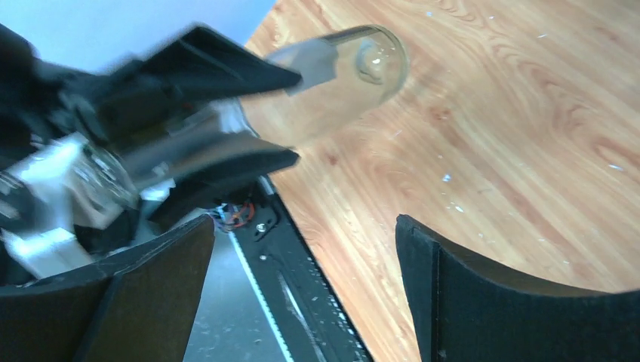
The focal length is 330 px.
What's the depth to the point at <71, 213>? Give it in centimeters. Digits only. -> 17.8
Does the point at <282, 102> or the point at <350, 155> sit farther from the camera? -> point at <350, 155>
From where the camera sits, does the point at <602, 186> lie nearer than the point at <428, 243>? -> no
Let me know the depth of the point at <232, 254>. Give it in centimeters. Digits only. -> 60.6
